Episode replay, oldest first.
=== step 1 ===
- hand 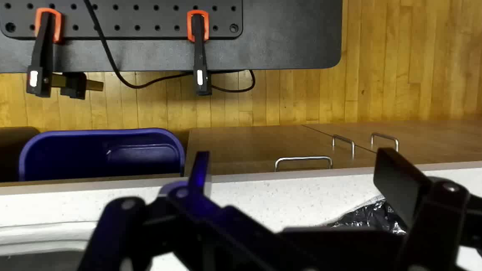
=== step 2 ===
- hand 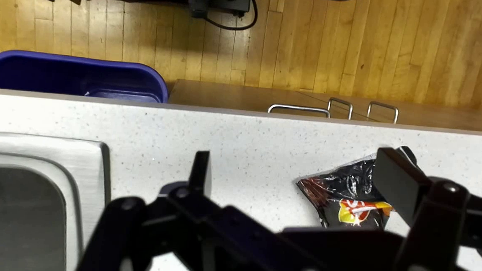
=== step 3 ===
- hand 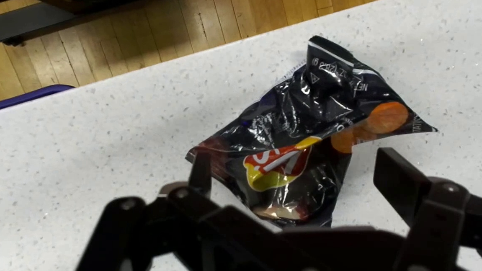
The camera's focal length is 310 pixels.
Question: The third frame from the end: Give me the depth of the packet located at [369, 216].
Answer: 446 mm.

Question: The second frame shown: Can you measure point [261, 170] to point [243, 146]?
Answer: 39 mm.

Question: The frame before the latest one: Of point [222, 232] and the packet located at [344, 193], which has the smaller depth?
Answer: Point [222, 232].

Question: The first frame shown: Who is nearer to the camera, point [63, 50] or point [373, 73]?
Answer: Point [63, 50].

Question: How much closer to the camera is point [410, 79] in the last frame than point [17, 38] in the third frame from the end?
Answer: 122 mm.

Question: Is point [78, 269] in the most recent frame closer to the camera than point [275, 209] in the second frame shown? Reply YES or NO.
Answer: YES.

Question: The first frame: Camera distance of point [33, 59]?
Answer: 364 mm.

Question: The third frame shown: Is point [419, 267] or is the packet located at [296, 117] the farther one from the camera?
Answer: The packet located at [296, 117].

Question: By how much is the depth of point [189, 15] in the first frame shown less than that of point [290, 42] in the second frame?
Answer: 822 mm.

